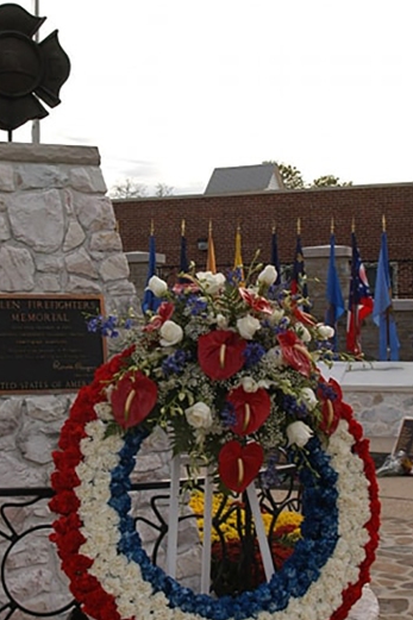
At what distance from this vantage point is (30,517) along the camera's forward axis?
5.68 metres

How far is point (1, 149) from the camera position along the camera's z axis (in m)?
5.91

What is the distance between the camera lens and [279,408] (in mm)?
3787

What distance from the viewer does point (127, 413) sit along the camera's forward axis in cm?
361

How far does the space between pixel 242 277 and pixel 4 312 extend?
85.8 inches

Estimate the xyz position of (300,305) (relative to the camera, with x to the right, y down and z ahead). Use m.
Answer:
(0.37, -0.02, 4.08)

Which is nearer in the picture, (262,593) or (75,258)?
(262,593)

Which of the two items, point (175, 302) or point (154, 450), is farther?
point (154, 450)

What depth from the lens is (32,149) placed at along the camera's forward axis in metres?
5.99

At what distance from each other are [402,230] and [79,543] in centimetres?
2312

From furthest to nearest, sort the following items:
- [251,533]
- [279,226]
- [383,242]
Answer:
[279,226] → [383,242] → [251,533]

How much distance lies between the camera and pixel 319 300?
22598 mm

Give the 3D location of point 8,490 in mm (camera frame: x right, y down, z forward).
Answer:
(-885, 810, 4552)

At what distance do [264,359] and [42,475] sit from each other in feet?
7.95

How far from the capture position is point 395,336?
20.0 meters

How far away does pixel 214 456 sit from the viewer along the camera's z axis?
375 cm

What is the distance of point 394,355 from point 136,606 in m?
16.3

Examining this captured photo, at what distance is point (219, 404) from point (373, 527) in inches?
35.6

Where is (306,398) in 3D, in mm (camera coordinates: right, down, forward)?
(358, 316, 3686)

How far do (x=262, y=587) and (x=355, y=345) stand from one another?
49.4 feet

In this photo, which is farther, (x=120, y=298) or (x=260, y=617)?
(x=120, y=298)

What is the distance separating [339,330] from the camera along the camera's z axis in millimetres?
20940

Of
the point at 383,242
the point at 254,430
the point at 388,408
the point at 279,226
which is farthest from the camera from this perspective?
the point at 279,226
